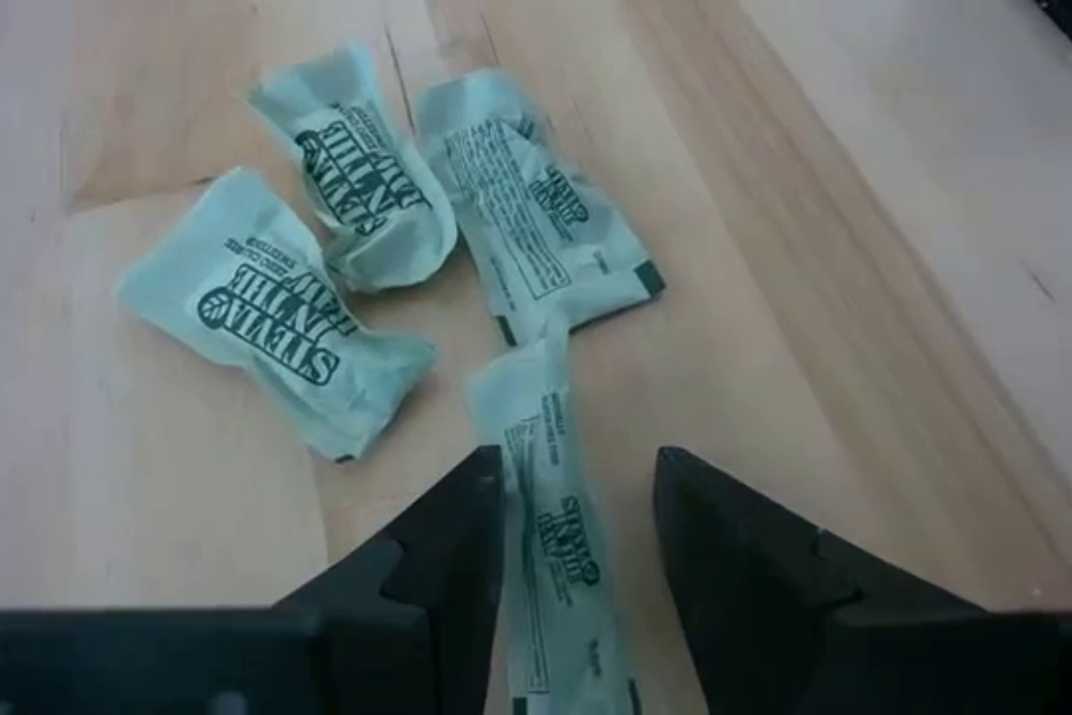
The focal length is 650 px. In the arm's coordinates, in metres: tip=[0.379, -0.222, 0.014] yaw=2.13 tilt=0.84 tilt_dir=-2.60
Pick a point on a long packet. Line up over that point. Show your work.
Long packet: pixel (548, 497)
Where the gripper would land: (583, 476)
Gap right in the image ≈ -0.007 m
Gap up in the image ≈ -0.005 m
Image right, in the arm's axes = (cos(yaw), sin(yaw)) = (cos(2.13), sin(2.13)) = (-0.531, 0.848)
Image up, in the arm's axes = (-sin(yaw), cos(yaw)) = (-0.848, -0.531)
Move = gap right × image right + gap up × image up = -0.007 × (-0.531, 0.848) + (-0.005) × (-0.848, -0.531) = (0.008, -0.003) m
Goal = tip + move = (0.379, -0.222) + (0.008, -0.003) = (0.387, -0.225) m
Length of the move = √(0.008² + (-0.003)²) = 0.009 m
Already lined up (within 0.02 m)? 0.009 < 0.02, so yes
